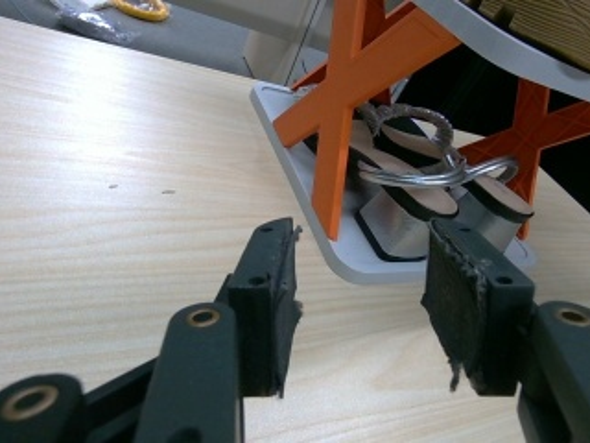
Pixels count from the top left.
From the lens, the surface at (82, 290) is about 201 mm away.
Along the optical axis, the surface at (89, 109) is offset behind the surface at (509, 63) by 130 mm.
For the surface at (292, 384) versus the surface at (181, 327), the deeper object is the surface at (292, 384).
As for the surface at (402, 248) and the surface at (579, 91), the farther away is the surface at (402, 248).
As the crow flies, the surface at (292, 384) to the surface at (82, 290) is 112 mm.
